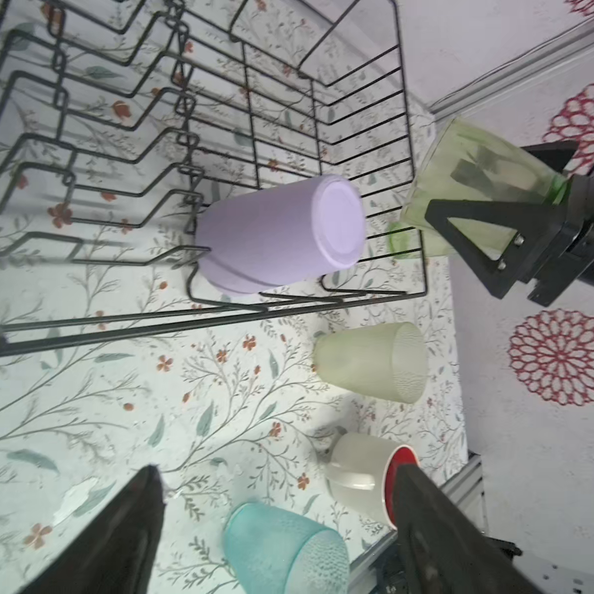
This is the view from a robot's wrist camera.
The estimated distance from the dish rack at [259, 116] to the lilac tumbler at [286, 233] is 9.0 in.
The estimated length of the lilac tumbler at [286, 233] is 5.3 in.
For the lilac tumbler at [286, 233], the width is 2.7 in.
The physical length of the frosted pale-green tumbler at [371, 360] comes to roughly 5.0 in.
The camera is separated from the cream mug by 14.7 in.
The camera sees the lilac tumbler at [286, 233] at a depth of 9.0 in.
